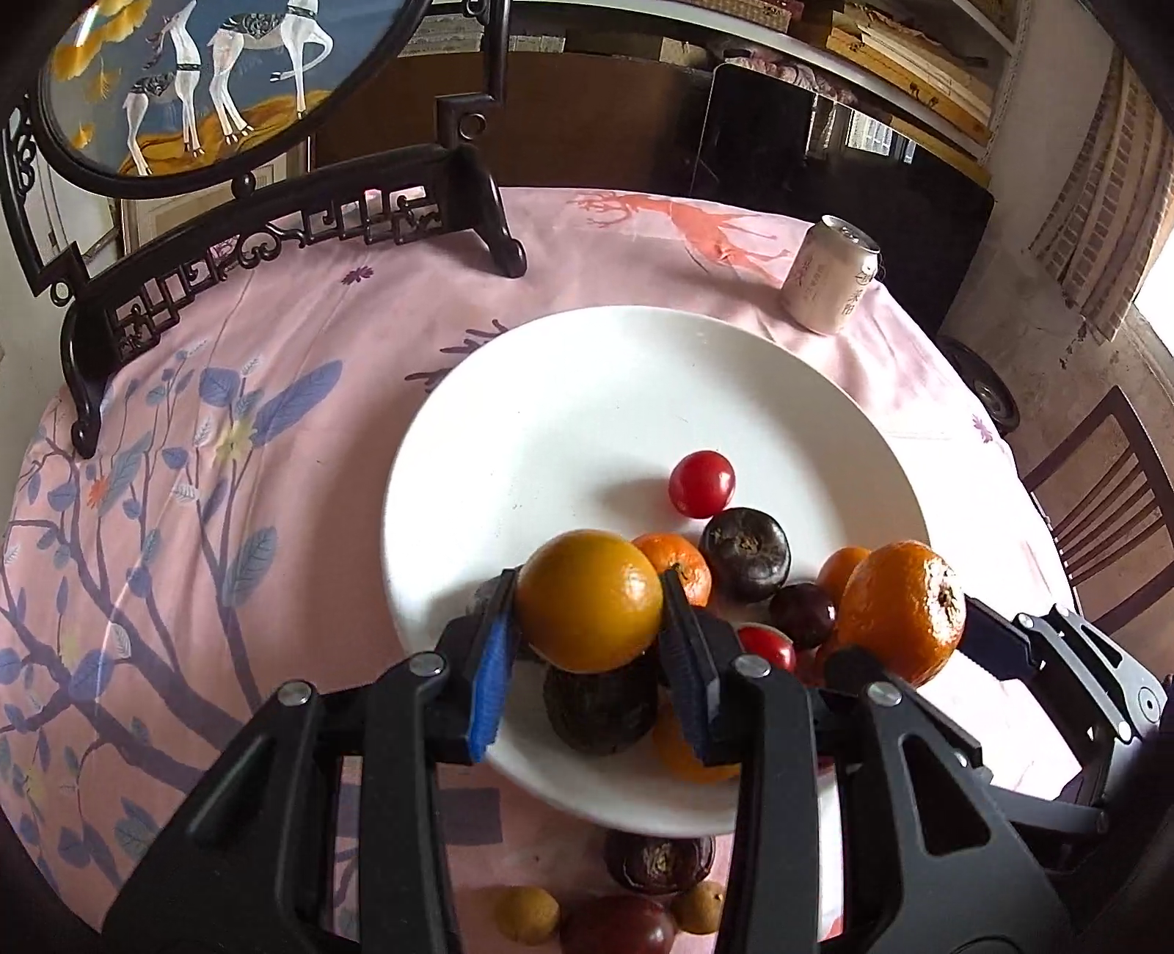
Query: Looking at the smooth orange fruit seen at x=588, y=597, how wide is it?
Result: 34 millimetres
Query: If I'm looking through this camera, how far away is the smooth orange fruit seen at x=588, y=597?
Result: 97 millimetres
